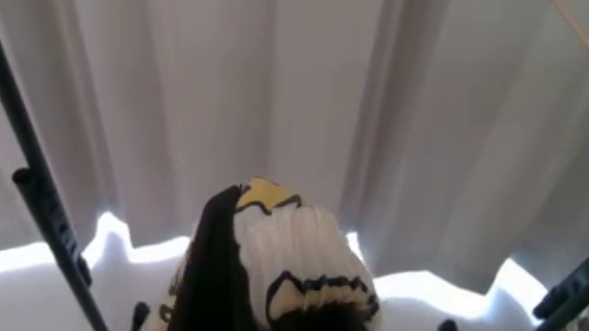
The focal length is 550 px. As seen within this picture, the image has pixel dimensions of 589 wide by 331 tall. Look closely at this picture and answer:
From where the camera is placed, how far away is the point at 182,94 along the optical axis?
1.03m

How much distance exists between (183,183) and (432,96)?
1.767ft

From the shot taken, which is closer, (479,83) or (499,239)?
(479,83)

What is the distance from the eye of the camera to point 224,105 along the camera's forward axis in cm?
103.1

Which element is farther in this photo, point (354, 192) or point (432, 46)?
point (354, 192)

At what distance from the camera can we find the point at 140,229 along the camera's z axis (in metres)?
1.33

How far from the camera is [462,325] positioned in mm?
1344

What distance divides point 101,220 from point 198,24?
0.68m

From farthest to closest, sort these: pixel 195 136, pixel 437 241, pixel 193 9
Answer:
1. pixel 437 241
2. pixel 195 136
3. pixel 193 9

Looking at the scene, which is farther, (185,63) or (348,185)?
(348,185)

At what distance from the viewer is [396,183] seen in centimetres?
115.6

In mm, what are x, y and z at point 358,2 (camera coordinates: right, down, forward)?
(92, -245, 889)

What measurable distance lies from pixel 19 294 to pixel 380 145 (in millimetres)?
926

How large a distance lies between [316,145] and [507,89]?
0.34 metres

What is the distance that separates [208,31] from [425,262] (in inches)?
30.92

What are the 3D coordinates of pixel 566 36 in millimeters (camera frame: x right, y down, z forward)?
(404, -192, 930)

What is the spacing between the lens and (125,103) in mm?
1049

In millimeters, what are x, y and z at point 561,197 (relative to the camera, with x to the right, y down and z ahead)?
(536, 70, 1220)

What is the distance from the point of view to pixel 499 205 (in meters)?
1.19

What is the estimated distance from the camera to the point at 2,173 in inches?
44.83

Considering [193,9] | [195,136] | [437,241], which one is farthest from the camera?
[437,241]

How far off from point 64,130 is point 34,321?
49.0 cm

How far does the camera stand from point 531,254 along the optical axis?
4.519 feet
